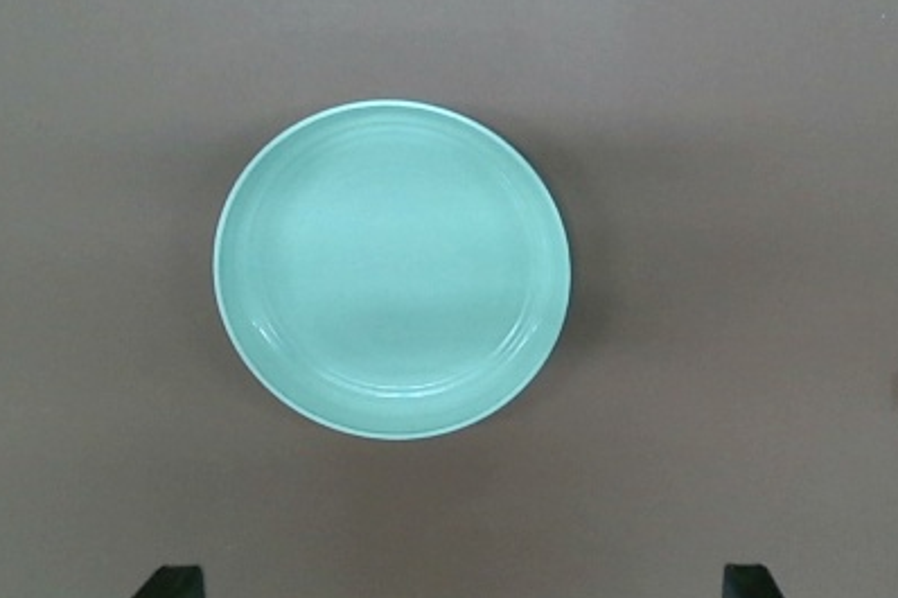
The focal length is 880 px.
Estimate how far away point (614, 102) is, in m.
0.49
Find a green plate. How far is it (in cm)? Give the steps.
Pixel: (391, 249)
Endpoints: (215, 270), (569, 270)
Size in the image = 569 − 215 = 354 px
Physical size ≈ 19.7 cm
Depth = focal length × physical size / size in the image = 880 × 19.7 / 354 = 49.0 cm
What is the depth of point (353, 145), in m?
0.48
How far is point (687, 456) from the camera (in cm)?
55.5
